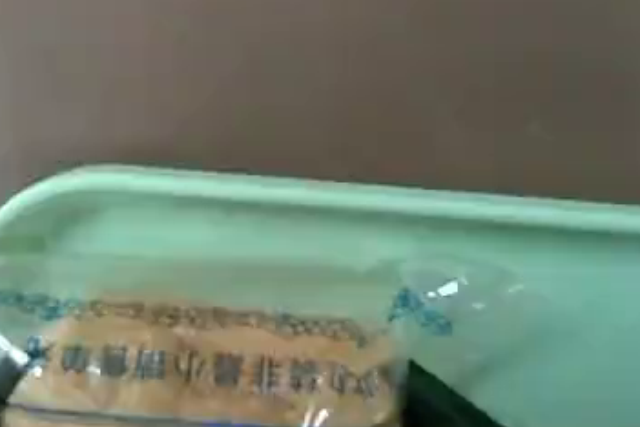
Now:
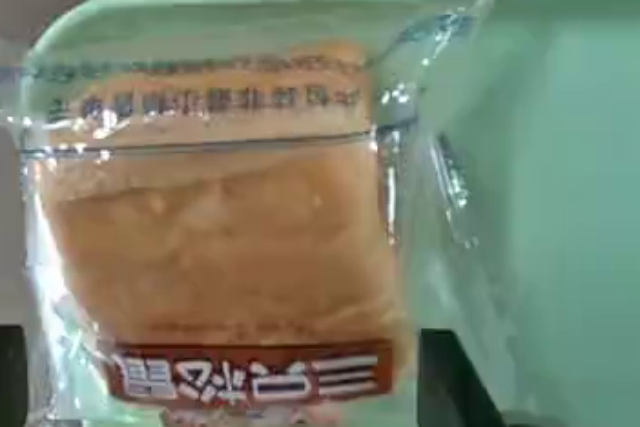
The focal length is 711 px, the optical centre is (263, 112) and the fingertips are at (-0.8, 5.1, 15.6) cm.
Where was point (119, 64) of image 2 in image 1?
[112, 302]
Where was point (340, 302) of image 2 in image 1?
out of view
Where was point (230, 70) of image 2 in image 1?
[243, 327]
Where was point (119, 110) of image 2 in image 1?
[109, 366]
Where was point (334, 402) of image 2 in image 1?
out of view
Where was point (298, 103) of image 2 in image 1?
[318, 385]
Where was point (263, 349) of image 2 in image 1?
out of view
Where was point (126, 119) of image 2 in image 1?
[117, 380]
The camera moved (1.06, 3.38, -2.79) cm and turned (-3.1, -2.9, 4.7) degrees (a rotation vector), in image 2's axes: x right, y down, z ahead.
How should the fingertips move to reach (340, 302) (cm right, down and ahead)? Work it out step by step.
In image 1: out of view, so can't triangulate
Estimated depth ≈ 14.6 cm
Right of the camera = (x - centre x) × depth / focal length = (340 - 263) × 14.6 / 711 = 1.6 cm
Down from the camera = (y - centre y) × depth / focal length = (302 - 112) × 14.6 / 711 = 3.9 cm
From the fingertips = (right, down, depth) - fingertips = (1.6, 3.9, 14.6) - (-0.8, 5.1, 15.6) = (2.4, -1.2, -1.0) cm
Would closing now pinch that exact spot? maybe
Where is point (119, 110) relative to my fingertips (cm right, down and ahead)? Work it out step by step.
In image 1: (109, 366)
Lens distortion: small
With the camera's turn undone = (109, 366) rotated by (3.1, 2.9, -4.7) degrees = (168, 331)
Shift in y = 331 - 110 = 221 px
Pixels from centre = 331 - 112 = 219 px
Depth = (focal length × move down - pixels from centre × move ahead) / shift = (711 × 3.38 - 219 × (-2.79)) / 221 = (2403.18 - (-611.01)) / 221 = 3014.19 / 221 = 13.6 cm
Right of the camera = (x - centre x) × depth / focal length = (119 - 263) × 13.6 / 711 = -2.8 cm
Down from the camera = (y - centre y) × depth / focal length = (110 - 112) × 13.6 / 711 = 0.0 cm
From the fingertips = (right, down, depth) - fingertips = (-2.8, 0.0, 13.6) - (-0.8, 5.1, 15.6) = (-2.0, -5.1, -2.0) cm
Would closing now pinch that exact spot? no
